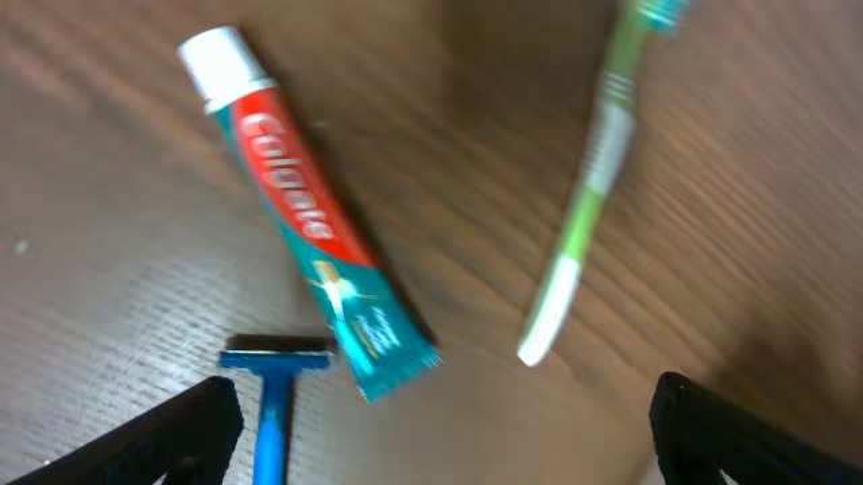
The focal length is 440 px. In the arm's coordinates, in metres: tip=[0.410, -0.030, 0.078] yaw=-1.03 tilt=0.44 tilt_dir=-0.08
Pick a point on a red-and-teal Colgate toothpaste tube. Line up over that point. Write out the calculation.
Red-and-teal Colgate toothpaste tube: pixel (391, 352)
Where the gripper would land: (380, 309)
Gap right in the picture: about 0.004 m
Gap up in the picture: about -0.018 m
Picture right, in the arm's axes = (cos(yaw), sin(yaw)) = (cos(-1.03), sin(-1.03)) = (0.515, -0.857)
Picture up, in the arm's axes = (-sin(yaw), cos(yaw)) = (0.857, 0.515)
Move = gap right * picture right + gap up * picture up = 0.004 * (0.515, -0.857) + (-0.018) * (0.857, 0.515) = (-0.013, -0.013) m
New position = tip + move = (0.410, -0.030) + (-0.013, -0.013) = (0.397, -0.043) m
Distance to move = sqrt((-0.013)^2 + (-0.013)^2) = 0.018 m
Lined up before the move (within 0.02 m)? 0.018 < 0.02, so yes
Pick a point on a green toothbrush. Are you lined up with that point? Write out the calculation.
Green toothbrush: pixel (634, 28)
Where the gripper would land: (380, 309)
Gap right in the picture: about 0.115 m
Gap up in the picture: about 0.121 m
Picture right, in the arm's axes = (cos(yaw), sin(yaw)) = (cos(-1.03), sin(-1.03)) = (0.515, -0.857)
Picture up, in the arm's axes = (-sin(yaw), cos(yaw)) = (0.857, 0.515)
Move = gap right * picture right + gap up * picture up = 0.115 * (0.515, -0.857) + 0.121 * (0.857, 0.515) = (0.163, -0.036) m
New position = tip + move = (0.410, -0.030) + (0.163, -0.036) = (0.573, -0.066) m
Distance to move = sqrt(0.163^2 + (-0.036)^2) = 0.167 m
Lined up (within 0.02 m)? 0.167 >= 0.02, so no
